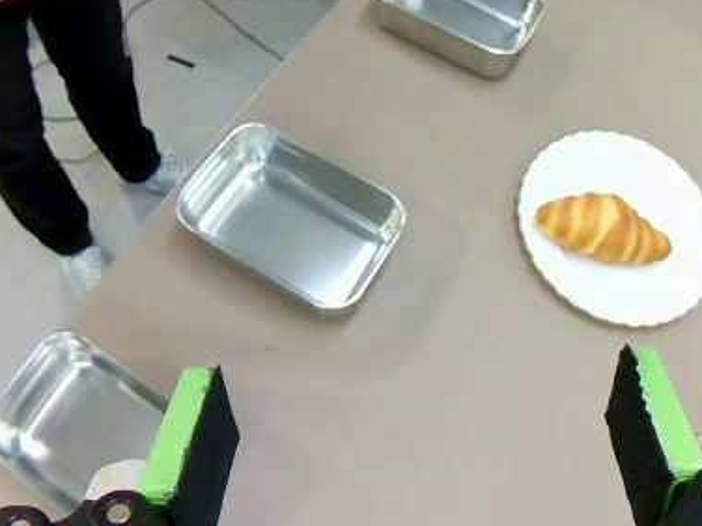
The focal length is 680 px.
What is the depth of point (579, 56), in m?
0.789
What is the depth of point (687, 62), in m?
0.811
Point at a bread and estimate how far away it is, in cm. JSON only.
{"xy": [596, 224], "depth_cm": 62.5}
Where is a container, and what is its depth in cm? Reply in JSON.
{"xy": [475, 17], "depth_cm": 80.2}
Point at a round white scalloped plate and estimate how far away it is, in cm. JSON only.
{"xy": [624, 166], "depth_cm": 69.9}
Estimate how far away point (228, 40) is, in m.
1.893
